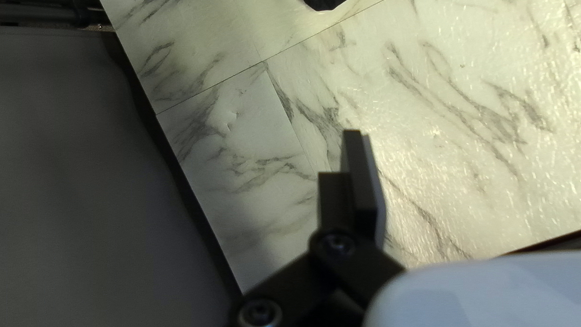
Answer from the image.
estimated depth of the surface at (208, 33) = 58 centimetres.
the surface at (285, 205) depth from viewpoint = 60 centimetres.
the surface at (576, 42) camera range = 48 centimetres.
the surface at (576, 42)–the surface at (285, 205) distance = 35 centimetres.
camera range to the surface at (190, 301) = 57 centimetres.
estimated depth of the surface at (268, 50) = 56 centimetres.
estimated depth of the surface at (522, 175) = 52 centimetres.
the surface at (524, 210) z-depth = 52 centimetres.
